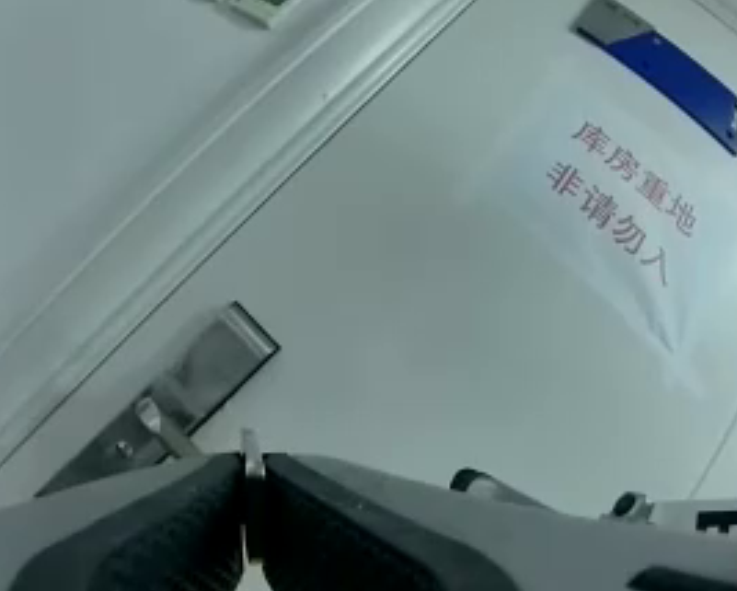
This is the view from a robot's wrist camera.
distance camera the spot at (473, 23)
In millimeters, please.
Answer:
It's about 521 mm away.
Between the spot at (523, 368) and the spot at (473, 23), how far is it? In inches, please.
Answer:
I'd say 17.6 in.
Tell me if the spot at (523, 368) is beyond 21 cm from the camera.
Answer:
Yes
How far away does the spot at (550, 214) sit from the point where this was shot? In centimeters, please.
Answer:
46.6 cm or so.
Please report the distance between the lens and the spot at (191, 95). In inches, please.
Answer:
Roughly 18.5 in.
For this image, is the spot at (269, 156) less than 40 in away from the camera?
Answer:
Yes
